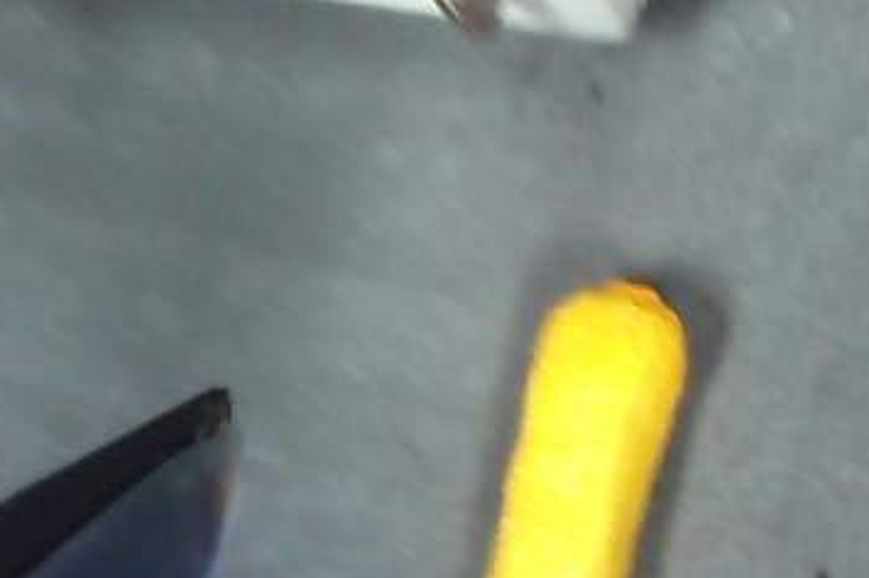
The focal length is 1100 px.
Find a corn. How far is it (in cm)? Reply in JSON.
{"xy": [605, 385], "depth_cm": 30.0}
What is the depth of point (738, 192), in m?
0.343
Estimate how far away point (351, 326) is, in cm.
36.7
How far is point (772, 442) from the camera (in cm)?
32.2
